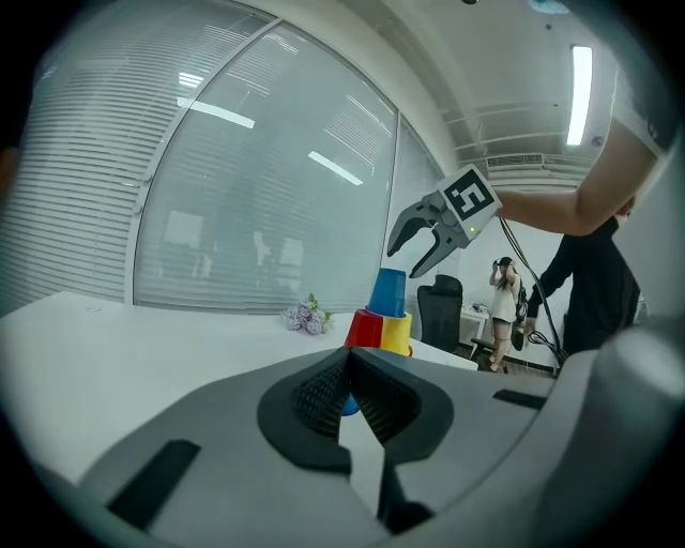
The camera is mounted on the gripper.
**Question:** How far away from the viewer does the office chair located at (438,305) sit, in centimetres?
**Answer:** 109.9

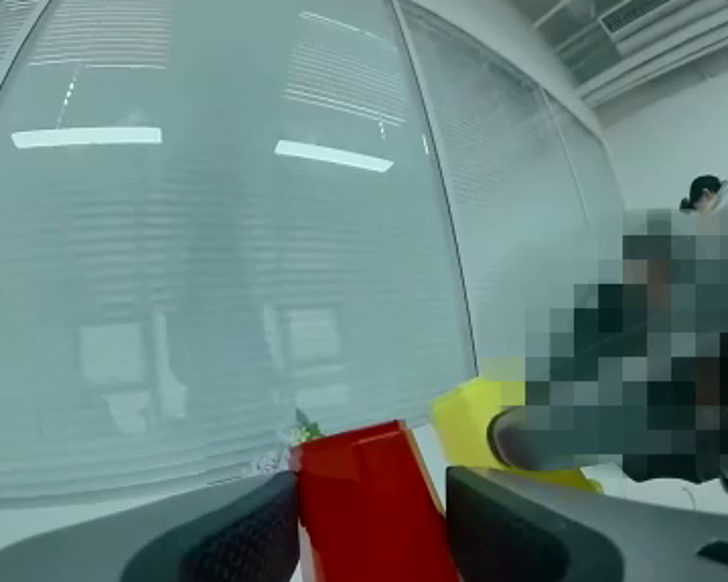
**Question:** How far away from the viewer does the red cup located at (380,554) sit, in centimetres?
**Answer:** 7.6

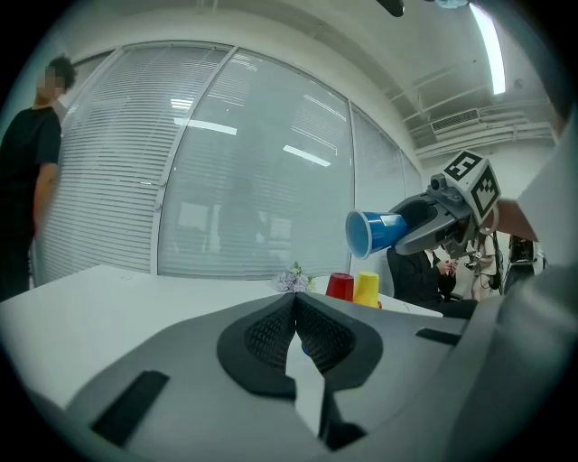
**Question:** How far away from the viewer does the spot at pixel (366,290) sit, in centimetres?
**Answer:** 25.7

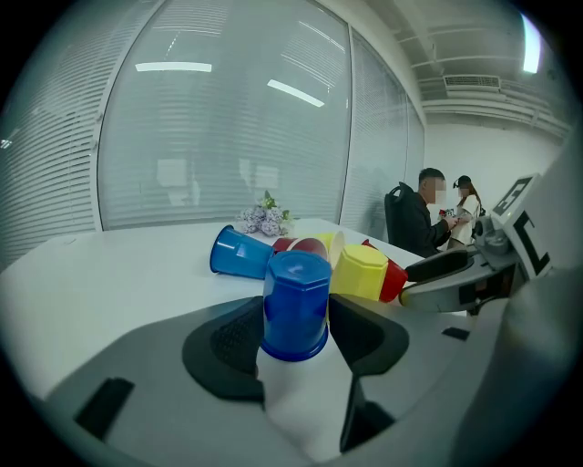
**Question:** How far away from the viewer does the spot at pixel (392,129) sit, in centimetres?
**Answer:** 90.3

